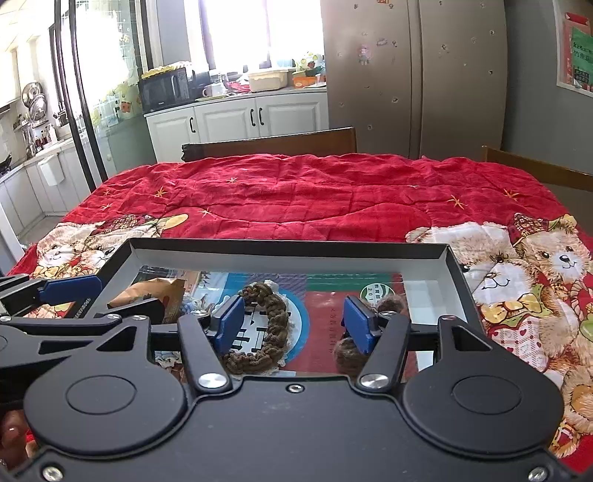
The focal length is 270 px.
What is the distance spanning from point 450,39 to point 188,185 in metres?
1.256

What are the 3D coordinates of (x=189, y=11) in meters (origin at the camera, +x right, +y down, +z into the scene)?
(-0.836, -1.770, 1.549)

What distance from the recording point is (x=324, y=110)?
1526 mm

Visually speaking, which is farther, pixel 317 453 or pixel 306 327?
pixel 306 327

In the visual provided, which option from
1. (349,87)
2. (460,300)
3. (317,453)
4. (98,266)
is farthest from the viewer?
(349,87)

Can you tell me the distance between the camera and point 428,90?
1032 mm

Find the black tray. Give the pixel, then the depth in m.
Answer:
(290, 247), 0.238 m

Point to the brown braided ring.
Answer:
(269, 333)

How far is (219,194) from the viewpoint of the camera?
40.9 cm

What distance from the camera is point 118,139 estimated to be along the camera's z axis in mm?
1658

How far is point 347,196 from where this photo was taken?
1.193 feet

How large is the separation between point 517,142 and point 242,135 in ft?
5.328

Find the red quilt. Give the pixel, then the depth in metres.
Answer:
(297, 193), 0.385 metres

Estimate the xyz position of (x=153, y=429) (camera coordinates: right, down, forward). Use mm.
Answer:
(-26, 36, 36)

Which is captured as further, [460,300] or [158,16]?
[158,16]

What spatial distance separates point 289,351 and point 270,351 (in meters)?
0.020

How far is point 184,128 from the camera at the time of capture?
1.746 metres

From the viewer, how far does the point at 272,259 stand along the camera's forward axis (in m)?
0.243

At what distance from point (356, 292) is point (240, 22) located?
7.407ft

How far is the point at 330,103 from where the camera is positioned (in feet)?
3.855
